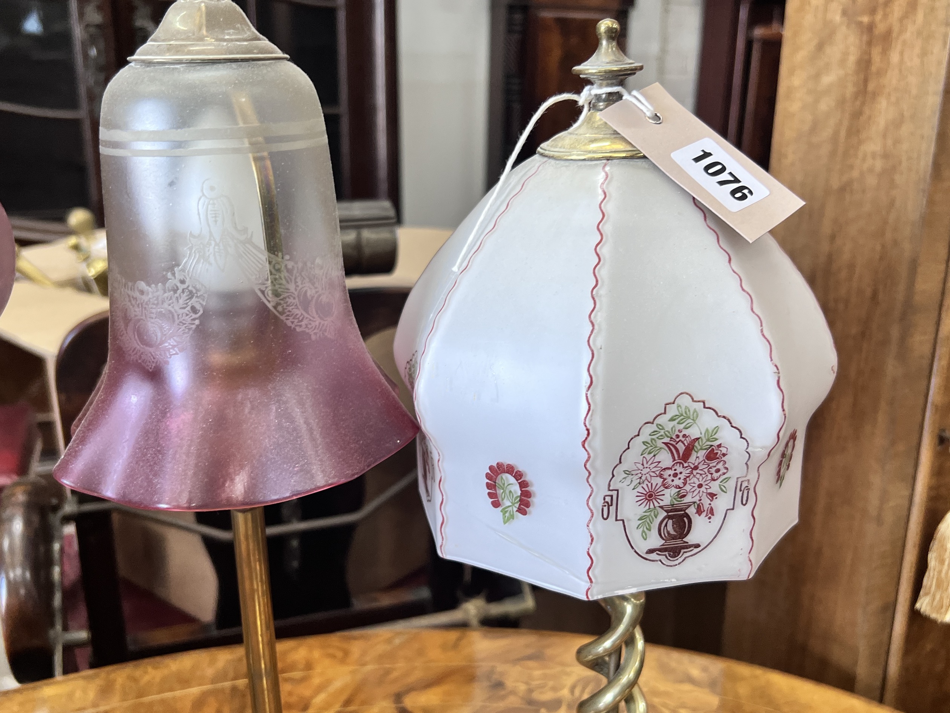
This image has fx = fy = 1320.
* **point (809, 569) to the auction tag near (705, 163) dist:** 11.2 in
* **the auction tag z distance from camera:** 20.8 in
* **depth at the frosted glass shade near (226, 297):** 19.3 in
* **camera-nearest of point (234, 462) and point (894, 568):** point (234, 462)
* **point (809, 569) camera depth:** 28.3 in
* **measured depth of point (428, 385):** 20.4 in
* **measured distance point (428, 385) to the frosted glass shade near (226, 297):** 3.4 in
